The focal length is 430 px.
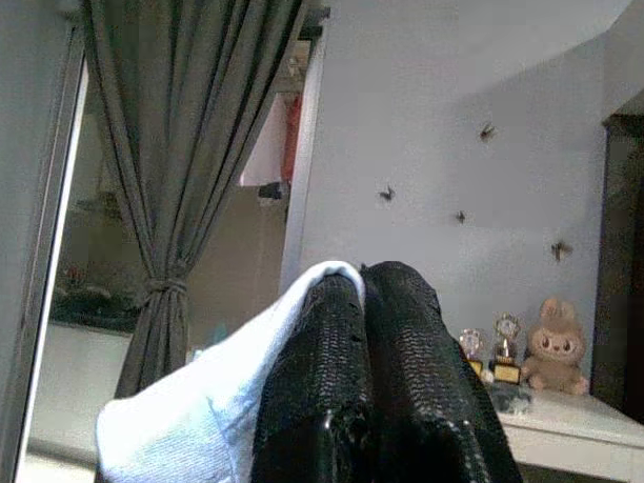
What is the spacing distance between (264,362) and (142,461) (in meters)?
0.031

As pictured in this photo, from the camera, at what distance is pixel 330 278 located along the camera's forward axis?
0.092 m

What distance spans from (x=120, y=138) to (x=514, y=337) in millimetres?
1279

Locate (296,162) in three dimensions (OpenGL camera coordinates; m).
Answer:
(-0.084, 0.254, -1.371)

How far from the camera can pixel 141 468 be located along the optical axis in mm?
86

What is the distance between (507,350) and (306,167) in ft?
2.603

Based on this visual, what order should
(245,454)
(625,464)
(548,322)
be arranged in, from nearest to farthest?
(245,454) → (625,464) → (548,322)

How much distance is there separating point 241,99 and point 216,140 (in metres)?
0.149

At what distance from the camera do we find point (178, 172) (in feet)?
4.219

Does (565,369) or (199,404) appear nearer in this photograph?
(199,404)

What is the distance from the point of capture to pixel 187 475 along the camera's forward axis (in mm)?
86

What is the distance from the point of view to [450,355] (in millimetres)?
66

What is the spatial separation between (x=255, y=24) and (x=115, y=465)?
1.381m

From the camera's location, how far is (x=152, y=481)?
85 mm

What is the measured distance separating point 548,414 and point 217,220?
978 mm

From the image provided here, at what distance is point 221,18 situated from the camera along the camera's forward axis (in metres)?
1.306

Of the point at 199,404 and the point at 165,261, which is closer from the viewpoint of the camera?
the point at 199,404

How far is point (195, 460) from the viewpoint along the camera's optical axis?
8.6 centimetres

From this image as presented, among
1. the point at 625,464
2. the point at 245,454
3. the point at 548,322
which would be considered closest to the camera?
the point at 245,454

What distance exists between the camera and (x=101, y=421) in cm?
9.2

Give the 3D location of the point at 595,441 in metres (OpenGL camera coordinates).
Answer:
(0.524, -0.383, -0.813)

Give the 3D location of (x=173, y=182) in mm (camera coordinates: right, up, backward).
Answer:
(-451, 178, -1284)
